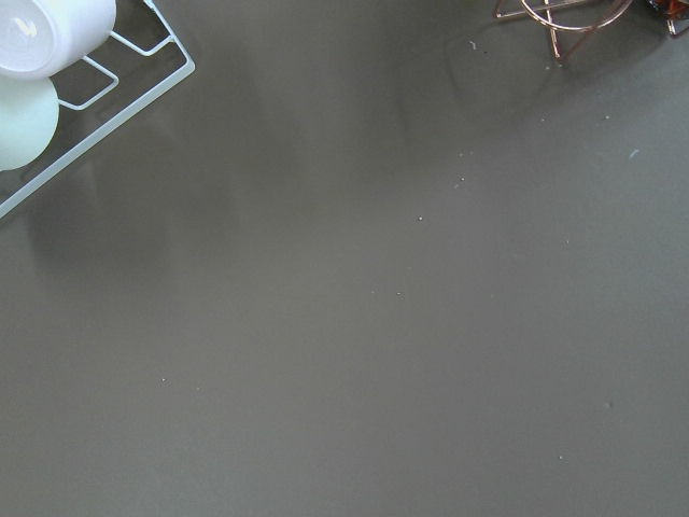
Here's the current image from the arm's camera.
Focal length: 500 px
**Question:** Find the depth of pixel (512, 74). Use metres.
**Answer:** 0.391 meters

**Question:** What's the spatial distance between pixel (155, 383) and pixel (111, 234) in metres?
**Answer:** 0.130 meters

**Question:** What depth would a depth sensor at the camera report for pixel (516, 460) in metres?
**Answer:** 0.400 meters

**Question:** How far off is pixel (332, 218) from whoever took this picture in metres?
**Answer:** 0.404 meters

